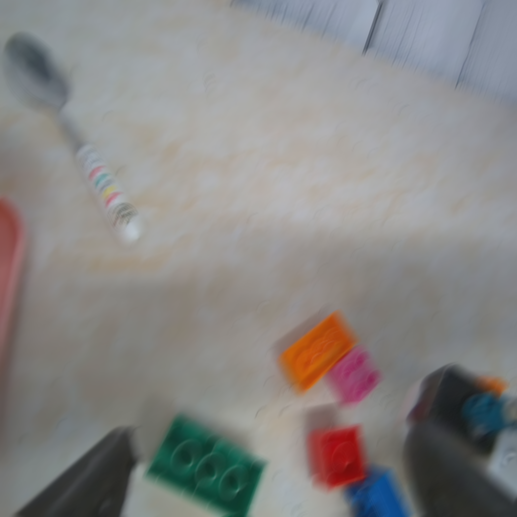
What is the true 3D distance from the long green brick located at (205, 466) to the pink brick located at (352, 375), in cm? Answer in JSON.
{"value_cm": 12.4}
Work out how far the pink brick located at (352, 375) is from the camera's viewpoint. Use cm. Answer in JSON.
{"value_cm": 22.9}
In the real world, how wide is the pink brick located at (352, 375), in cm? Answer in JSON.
{"value_cm": 3.7}
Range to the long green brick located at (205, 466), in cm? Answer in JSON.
{"value_cm": 17.5}
